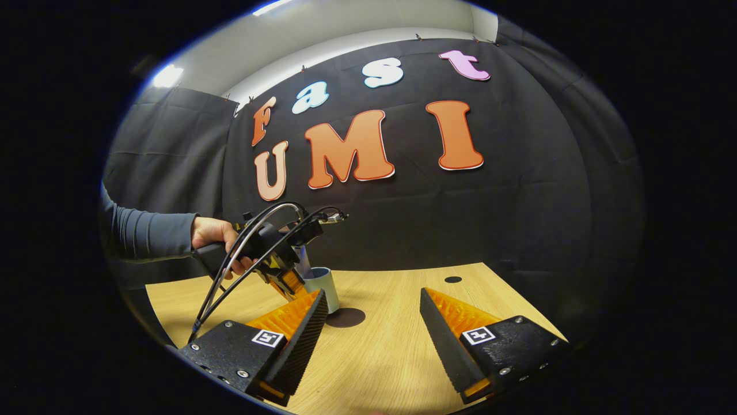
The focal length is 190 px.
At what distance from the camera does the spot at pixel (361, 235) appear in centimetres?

The depth of the spot at pixel (361, 235) is 67.7 cm.

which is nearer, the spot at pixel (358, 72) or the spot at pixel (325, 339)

When the spot at pixel (358, 72) and the spot at pixel (325, 339) are compared by distance to the camera, the closer is the spot at pixel (325, 339).

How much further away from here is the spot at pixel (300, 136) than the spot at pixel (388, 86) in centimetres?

Measured from the camera, the spot at pixel (300, 136) sits behind the spot at pixel (388, 86) by 16.0 cm.

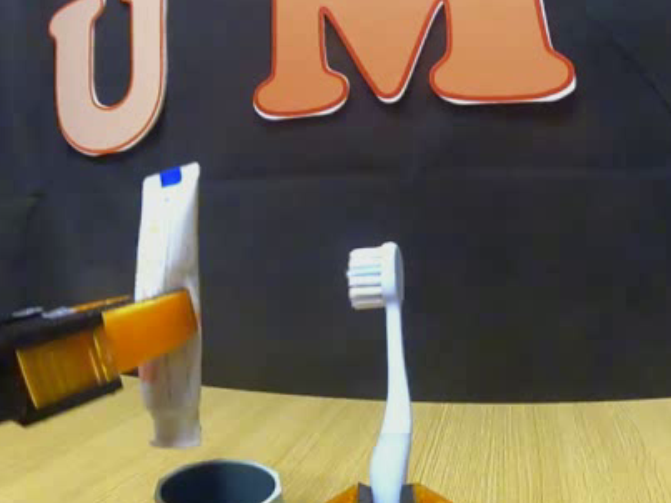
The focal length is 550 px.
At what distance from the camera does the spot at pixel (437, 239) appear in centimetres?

The depth of the spot at pixel (437, 239) is 56.9 cm.

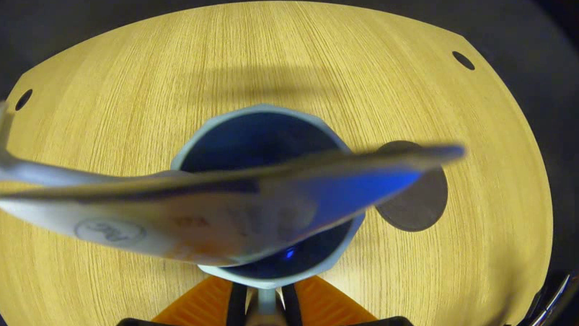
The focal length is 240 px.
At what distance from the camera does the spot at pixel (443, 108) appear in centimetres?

The depth of the spot at pixel (443, 108) is 26.6 cm.

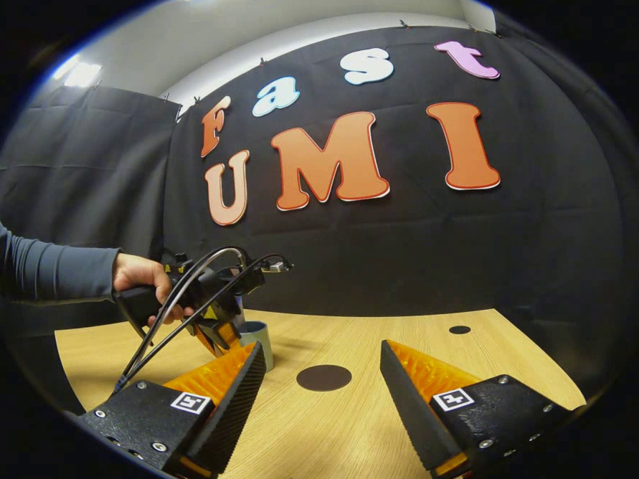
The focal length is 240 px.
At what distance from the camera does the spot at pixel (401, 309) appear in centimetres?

The depth of the spot at pixel (401, 309) is 58.9 cm.

